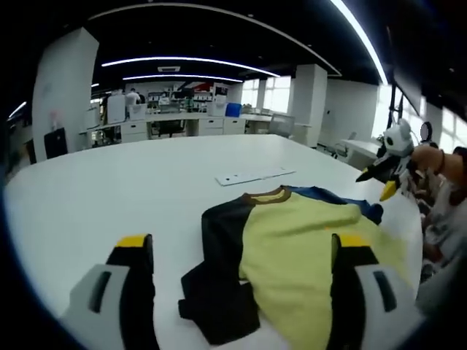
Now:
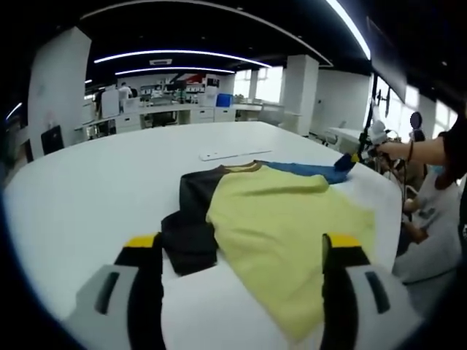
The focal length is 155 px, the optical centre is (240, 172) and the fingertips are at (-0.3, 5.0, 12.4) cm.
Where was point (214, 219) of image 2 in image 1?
[249, 272]
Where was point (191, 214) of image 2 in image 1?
[218, 267]
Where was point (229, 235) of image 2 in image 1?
[268, 292]
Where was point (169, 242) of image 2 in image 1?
[196, 308]
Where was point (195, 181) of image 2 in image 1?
[220, 220]
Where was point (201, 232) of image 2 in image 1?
[236, 293]
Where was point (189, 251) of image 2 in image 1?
[224, 319]
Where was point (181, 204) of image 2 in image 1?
[205, 251]
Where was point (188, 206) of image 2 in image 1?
[214, 255]
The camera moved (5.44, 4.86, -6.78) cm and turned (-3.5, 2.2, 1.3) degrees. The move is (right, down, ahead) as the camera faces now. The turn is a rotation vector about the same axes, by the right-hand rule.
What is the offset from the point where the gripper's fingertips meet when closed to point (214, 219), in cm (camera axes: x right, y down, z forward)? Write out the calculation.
In image 1: (249, 272)
Lens distortion: too large to triangulate
Estimated depth: about 25.5 cm
Right of the camera: about -4.4 cm
Down from the camera: about 8.1 cm
Offset = (right, down, depth) - fingertips = (-4.4, 8.1, 25.5) - (-0.3, 5.0, 12.4) = (-4.1, 3.1, 13.1) cm
Would closing now pinch that exact spot? no
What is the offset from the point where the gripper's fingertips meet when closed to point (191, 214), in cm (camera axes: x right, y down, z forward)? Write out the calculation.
In image 1: (218, 267)
Lens distortion: too large to triangulate
Estimated depth: about 25.9 cm
Right of the camera: about -8.7 cm
Down from the camera: about 7.4 cm
Offset = (right, down, depth) - fingertips = (-8.7, 7.4, 25.9) - (-0.3, 5.0, 12.4) = (-8.4, 2.4, 13.5) cm
Would closing now pinch that exact spot? no
